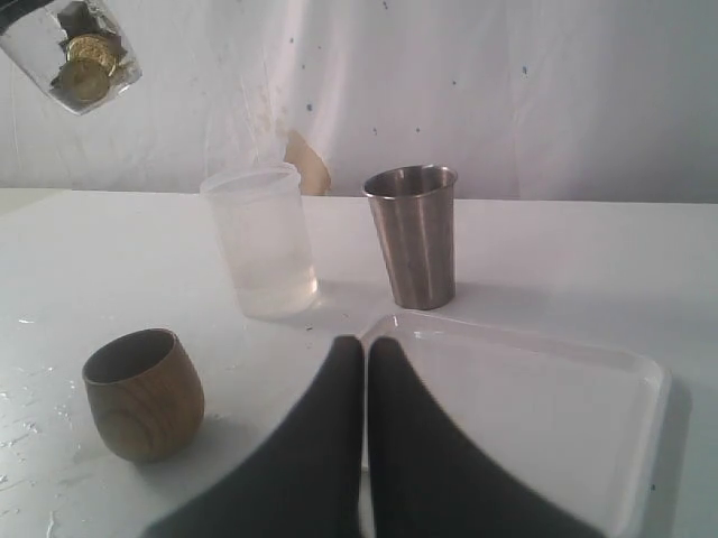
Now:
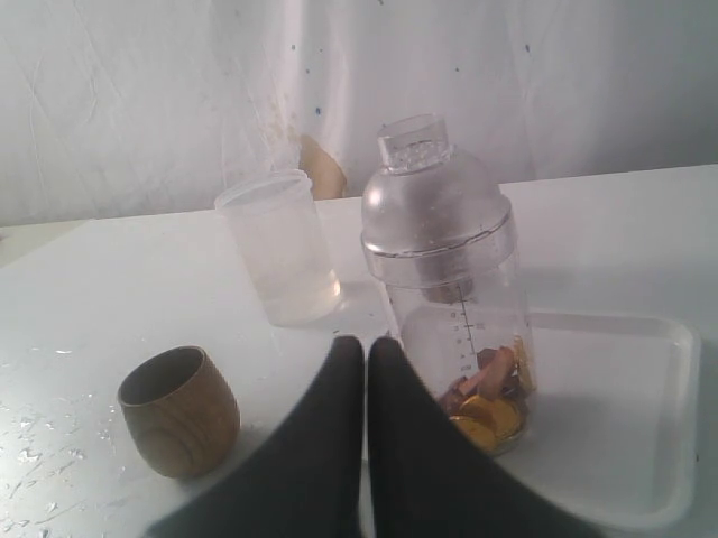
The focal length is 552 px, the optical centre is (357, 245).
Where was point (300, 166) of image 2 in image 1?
[285, 160]
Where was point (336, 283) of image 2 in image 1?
[314, 280]
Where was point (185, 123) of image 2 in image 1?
[174, 104]
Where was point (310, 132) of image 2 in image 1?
[298, 128]
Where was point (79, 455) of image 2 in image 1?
[33, 429]
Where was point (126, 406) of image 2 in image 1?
[90, 383]
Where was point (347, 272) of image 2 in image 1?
[326, 271]
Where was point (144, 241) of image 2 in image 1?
[118, 218]
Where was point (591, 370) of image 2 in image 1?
[558, 390]
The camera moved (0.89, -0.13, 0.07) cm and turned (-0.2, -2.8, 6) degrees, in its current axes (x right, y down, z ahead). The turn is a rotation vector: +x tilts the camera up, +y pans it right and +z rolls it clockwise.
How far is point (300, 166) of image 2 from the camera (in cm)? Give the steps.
Match in image 1: (285, 160)
Lens distortion: small
With the camera's turn undone = (285, 160) rotated by (0.2, 2.8, -6) degrees = (304, 165)
Parallax in x = 304 − 300 = 4 px, too small to triangulate
Depth by eye ≈ 100.6 cm
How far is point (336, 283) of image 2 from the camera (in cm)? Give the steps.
Match in image 1: (314, 280)
Lens distortion: small
With the camera's turn undone = (314, 280) rotated by (0.2, 2.8, -6) degrees = (345, 281)
Parallax in x = 345 − 336 = 9 px, too small to triangulate
Depth by eye ≈ 60.2 cm
